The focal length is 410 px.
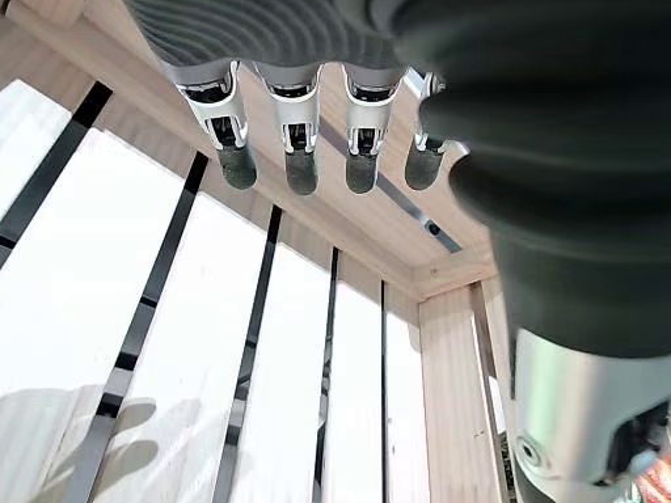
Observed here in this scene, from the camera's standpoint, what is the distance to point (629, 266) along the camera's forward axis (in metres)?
0.061

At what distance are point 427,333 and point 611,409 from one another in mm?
390

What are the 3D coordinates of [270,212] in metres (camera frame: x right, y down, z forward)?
(-0.058, -0.034, 0.370)

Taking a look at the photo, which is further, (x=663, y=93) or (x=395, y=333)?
(x=395, y=333)

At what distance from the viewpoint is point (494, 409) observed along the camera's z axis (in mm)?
364

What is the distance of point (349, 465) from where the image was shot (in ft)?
1.033

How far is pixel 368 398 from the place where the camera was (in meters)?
0.360

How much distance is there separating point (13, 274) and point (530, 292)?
24.5 cm

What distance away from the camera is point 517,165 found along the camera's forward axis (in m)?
0.061

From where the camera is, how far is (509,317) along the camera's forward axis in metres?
0.078

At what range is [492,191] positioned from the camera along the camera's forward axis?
0.065 m

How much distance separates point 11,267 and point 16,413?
0.243ft

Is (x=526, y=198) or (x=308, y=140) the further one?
(x=308, y=140)

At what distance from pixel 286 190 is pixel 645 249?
0.334 metres

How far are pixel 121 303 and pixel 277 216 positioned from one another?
16.3cm

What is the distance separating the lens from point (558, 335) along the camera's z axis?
71 millimetres

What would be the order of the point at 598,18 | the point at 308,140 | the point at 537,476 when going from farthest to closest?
the point at 308,140, the point at 537,476, the point at 598,18

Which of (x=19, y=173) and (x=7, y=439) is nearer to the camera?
(x=7, y=439)

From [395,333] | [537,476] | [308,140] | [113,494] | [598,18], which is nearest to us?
[598,18]

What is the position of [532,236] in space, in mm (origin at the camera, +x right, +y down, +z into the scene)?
(30, -2, 63)

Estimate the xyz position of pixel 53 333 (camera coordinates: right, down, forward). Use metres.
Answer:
(-0.149, 0.043, 0.212)

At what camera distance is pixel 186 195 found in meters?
0.313

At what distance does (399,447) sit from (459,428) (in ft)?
0.204
